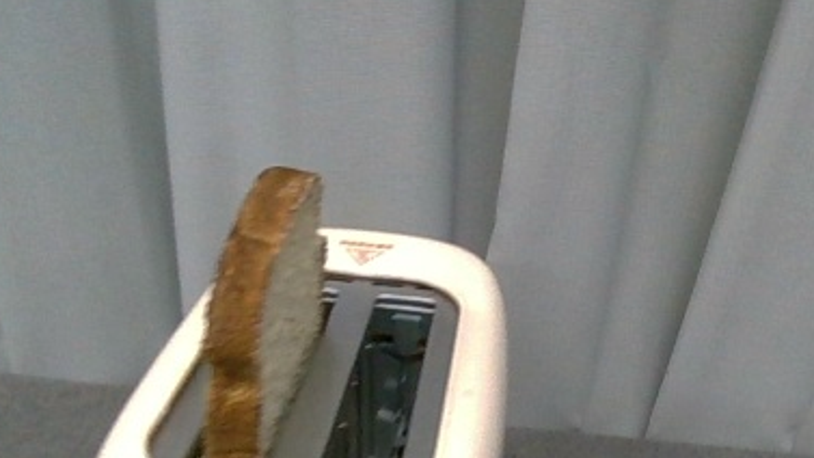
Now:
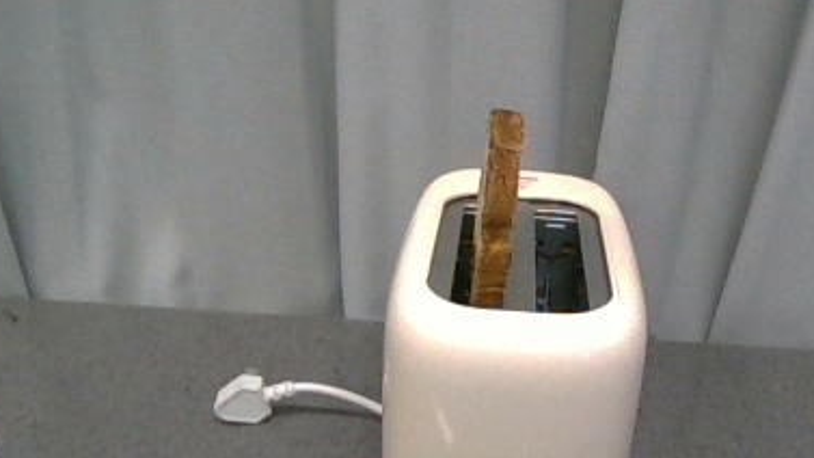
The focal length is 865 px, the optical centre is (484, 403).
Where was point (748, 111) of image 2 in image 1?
[696, 154]
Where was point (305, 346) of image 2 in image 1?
hidden
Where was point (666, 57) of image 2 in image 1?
[585, 81]
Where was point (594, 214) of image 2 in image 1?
[456, 305]
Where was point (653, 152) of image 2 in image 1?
[571, 203]
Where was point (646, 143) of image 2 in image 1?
[562, 192]
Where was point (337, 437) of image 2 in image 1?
out of view
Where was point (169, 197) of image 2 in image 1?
out of view
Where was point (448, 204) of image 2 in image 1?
hidden
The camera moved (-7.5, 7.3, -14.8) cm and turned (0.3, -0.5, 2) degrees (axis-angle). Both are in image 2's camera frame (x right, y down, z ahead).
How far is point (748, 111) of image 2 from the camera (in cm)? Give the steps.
Same point in image 1: (696, 154)
Lens distortion: small
Corrected for the turn = (696, 154) rotated by (-0.3, 0.5, -2) degrees = (695, 151)
Shift in x = 695 - 748 = -53 px
Pixels from centre = 695 - 484 = 211 px
Depth = (focal length × move right - pixels from centre × move ahead) / shift = (865 × (-7.5) - 211 × (-14.8)) / (-53) = (-6487.5 - (-3122.8)) / (-53) = -3364.7 / (-53) = 63.5 cm
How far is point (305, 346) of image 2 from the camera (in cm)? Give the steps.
Same point in image 1: hidden, so can't triangulate
Estimated depth ≈ 68.7 cm
